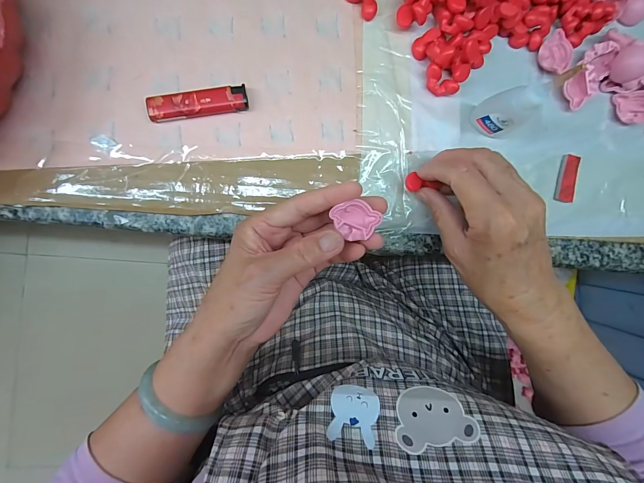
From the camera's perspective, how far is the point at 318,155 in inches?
10.27

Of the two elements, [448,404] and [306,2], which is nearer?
[448,404]

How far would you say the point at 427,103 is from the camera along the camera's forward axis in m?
0.270

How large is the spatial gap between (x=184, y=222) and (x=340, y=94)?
0.553ft

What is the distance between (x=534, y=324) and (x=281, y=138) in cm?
23.7

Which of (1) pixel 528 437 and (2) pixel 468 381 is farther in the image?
(2) pixel 468 381

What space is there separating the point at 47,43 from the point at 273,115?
0.177 meters

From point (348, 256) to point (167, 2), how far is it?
0.816 feet

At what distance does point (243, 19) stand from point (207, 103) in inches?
3.17

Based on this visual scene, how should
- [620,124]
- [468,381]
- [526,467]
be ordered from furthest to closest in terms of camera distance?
[468,381]
[620,124]
[526,467]

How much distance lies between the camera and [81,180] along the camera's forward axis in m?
0.243

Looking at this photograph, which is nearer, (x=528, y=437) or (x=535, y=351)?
(x=528, y=437)

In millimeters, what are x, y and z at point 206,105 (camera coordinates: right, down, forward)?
(-90, -106, 243)

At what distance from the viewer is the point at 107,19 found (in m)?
0.244

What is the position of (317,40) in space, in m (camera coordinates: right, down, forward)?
(-0.003, -0.169, 0.260)

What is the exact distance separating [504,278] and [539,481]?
116 millimetres

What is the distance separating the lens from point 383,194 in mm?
266

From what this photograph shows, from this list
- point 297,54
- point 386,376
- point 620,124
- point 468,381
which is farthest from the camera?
point 468,381

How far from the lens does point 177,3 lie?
248 mm

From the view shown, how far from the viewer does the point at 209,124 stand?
0.252 metres

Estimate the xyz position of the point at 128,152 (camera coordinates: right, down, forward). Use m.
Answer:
(-0.152, -0.070, 0.246)

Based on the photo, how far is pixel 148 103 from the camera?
0.779 ft

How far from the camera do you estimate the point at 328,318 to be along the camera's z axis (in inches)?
13.78
